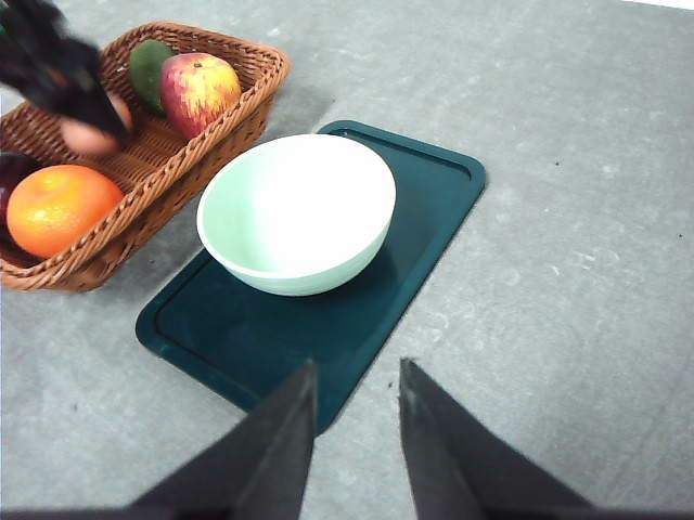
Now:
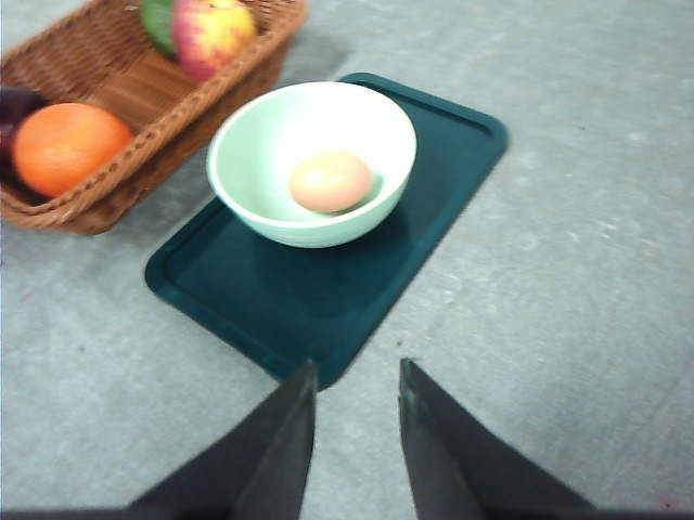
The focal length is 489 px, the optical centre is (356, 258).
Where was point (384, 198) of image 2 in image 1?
[368, 243]
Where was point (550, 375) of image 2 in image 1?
[540, 409]
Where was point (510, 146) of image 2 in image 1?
[489, 184]
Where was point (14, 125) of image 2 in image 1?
[7, 188]
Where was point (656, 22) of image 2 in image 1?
[622, 57]
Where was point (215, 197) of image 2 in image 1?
[203, 249]
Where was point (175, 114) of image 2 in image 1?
[163, 171]
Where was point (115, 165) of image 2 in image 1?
[105, 223]
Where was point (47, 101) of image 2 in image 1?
[38, 163]
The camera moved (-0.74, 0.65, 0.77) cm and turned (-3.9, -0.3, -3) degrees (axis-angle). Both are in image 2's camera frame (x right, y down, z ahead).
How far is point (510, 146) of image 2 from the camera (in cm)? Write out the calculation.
Same point in image 1: (489, 184)
Lens distortion: small
With the camera's turn undone = (489, 184) rotated by (3.9, 0.3, 3) degrees = (498, 157)
Shift in x = 498 - 510 = -12 px
Pixels from centre = 498 - 356 = 142 px
Depth = (focal length * move right - pixels from centre * move ahead) / shift = (489 * (-0.74) - 142 * 0.77) / (-12) = (-361.86 - 109.34) / (-12) = -471.2 / (-12) = 39.3 cm
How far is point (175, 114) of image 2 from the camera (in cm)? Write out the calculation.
Same point in image 1: (163, 171)
Lens distortion: small
With the camera's turn undone = (163, 171) rotated by (3.9, 0.3, 3) degrees = (169, 126)
Shift in y = 126 - 114 = 12 px
Pixels from centre = 126 - 258 = -132 px
Depth = (focal length * move down - pixels from centre * move ahead) / shift = (489 * 0.65 - (-132) * 0.77) / 12 = (317.85 - (-101.64)) / 12 = 419.49 / 12 = 35.0 cm
